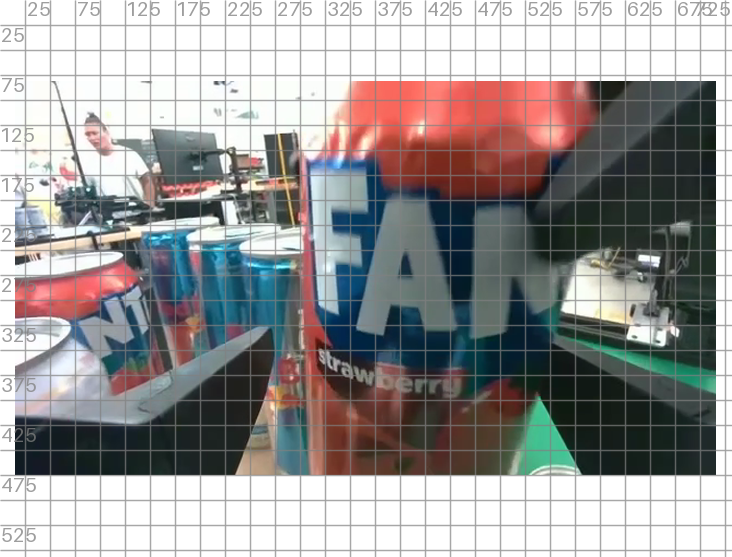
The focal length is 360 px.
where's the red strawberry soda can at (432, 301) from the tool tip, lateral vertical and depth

0.1 cm right, 3.0 cm up, 3.8 cm back

